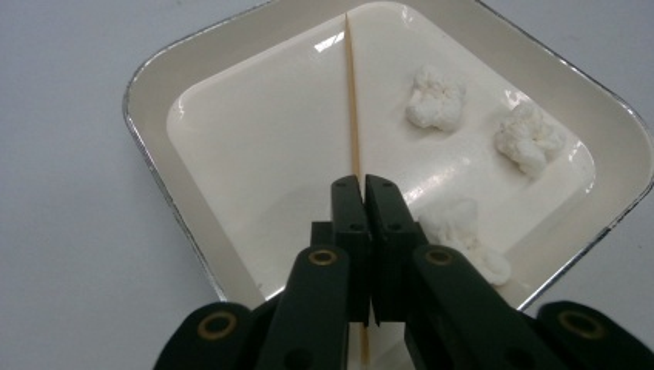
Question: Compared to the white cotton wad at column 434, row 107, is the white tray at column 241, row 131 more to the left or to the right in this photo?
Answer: Left

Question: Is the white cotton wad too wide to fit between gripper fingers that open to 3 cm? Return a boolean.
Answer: False

